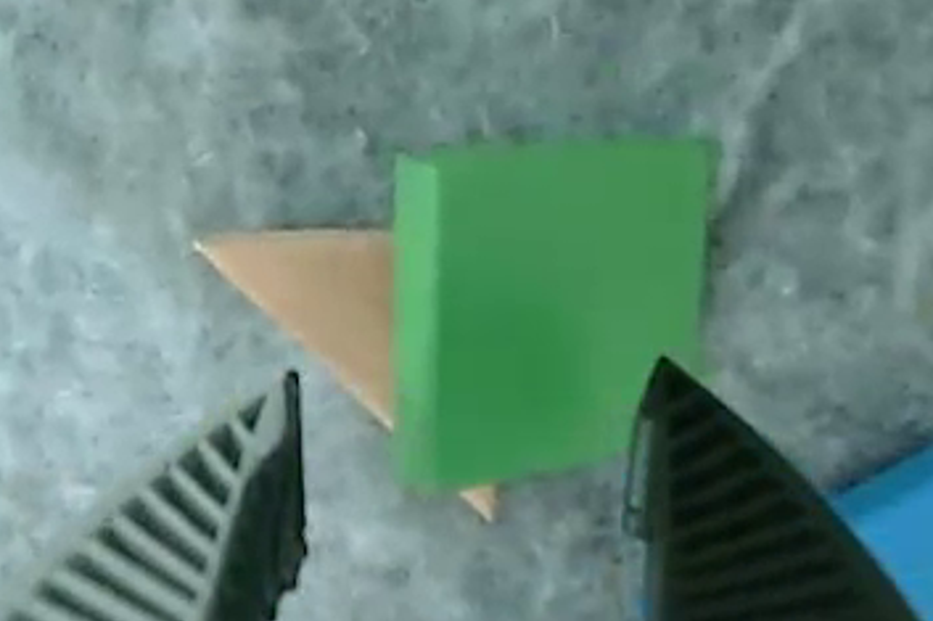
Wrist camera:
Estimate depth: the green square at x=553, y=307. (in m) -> 0.124 m
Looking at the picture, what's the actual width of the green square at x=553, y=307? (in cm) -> 3.4 cm
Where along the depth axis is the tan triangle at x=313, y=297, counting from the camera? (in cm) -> 12.9 cm
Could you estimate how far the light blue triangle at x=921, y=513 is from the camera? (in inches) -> 5.3 in
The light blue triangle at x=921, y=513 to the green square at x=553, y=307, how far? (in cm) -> 4.9 cm
